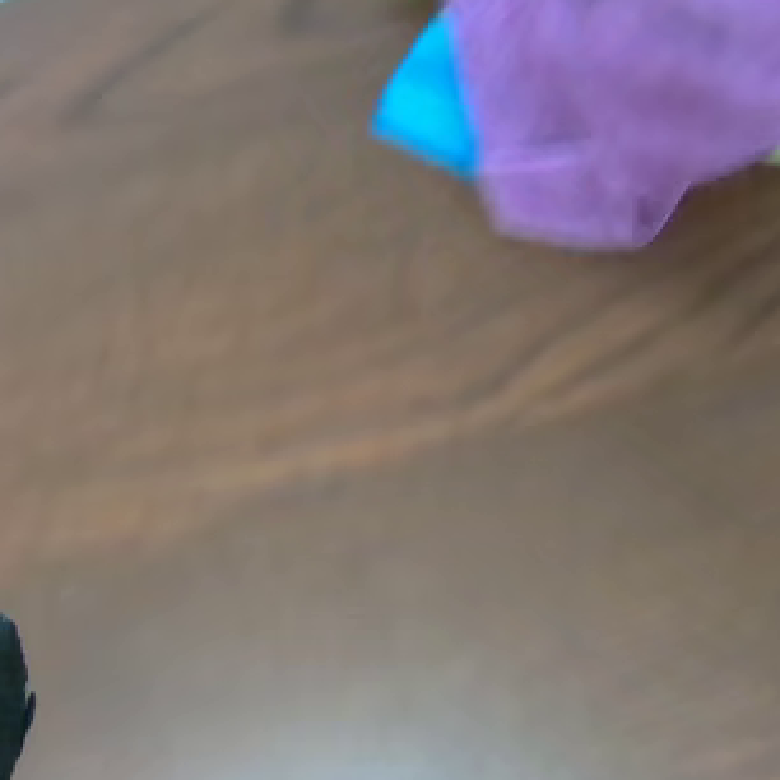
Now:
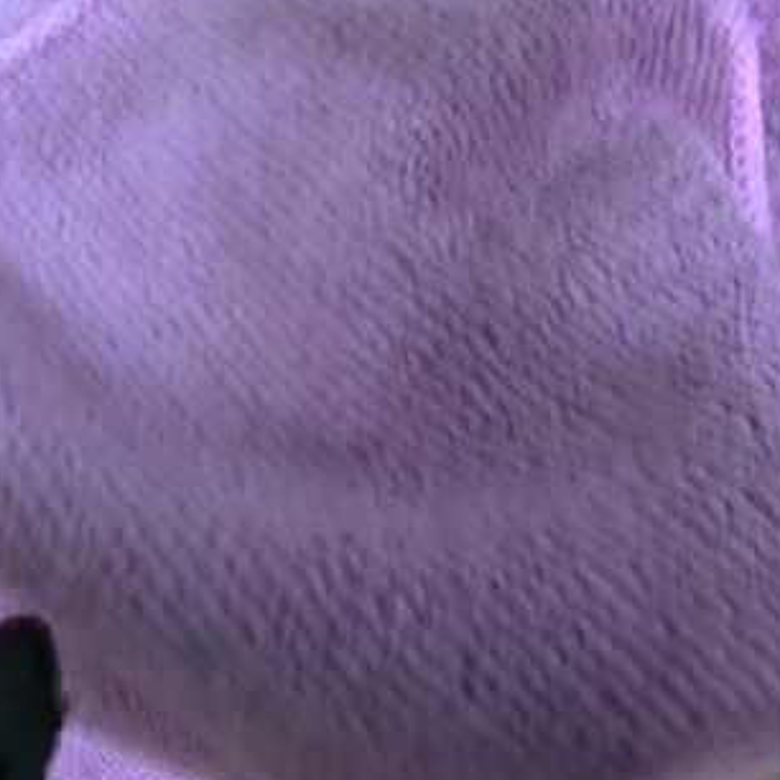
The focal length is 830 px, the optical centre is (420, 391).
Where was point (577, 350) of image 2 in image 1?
out of view
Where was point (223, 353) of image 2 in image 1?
out of view
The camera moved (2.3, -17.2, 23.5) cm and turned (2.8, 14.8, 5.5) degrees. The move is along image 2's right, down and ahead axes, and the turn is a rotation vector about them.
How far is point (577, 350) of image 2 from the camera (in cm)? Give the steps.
Same point in image 1: out of view, so can't triangulate
Estimated depth ≈ 9.8 cm
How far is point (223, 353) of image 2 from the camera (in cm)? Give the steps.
Same point in image 1: out of view, so can't triangulate
Estimated depth ≈ 10.1 cm
